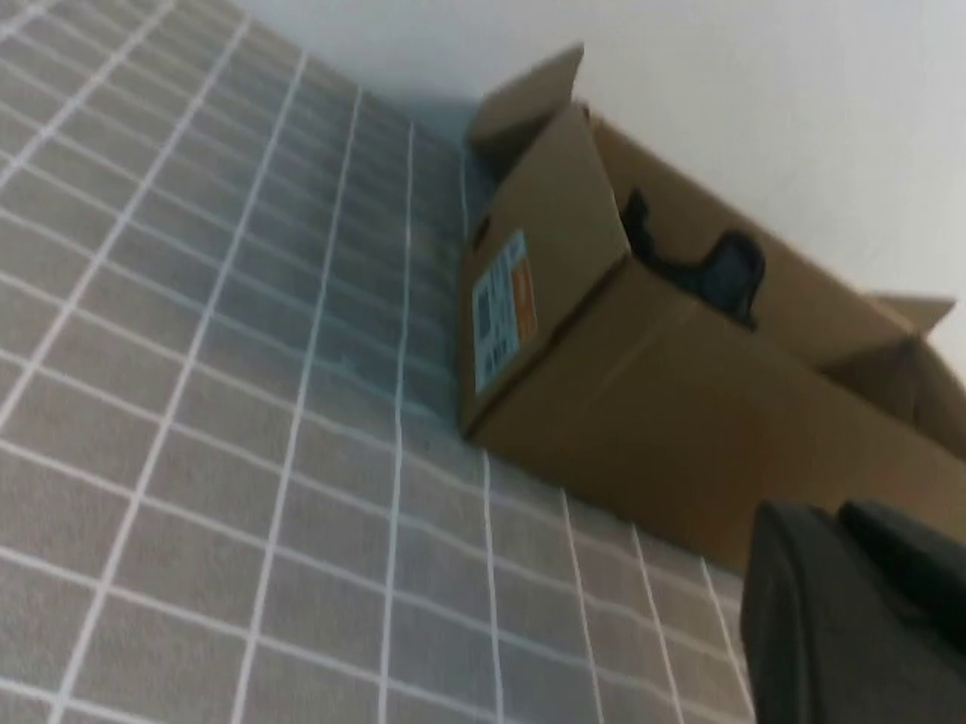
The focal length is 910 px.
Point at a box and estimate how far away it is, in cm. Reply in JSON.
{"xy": [619, 388], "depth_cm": 41.4}
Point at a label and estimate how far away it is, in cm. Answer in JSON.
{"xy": [504, 312], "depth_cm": 46.3}
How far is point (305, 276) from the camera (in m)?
0.46
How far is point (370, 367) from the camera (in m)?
0.44
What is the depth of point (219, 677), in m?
0.27
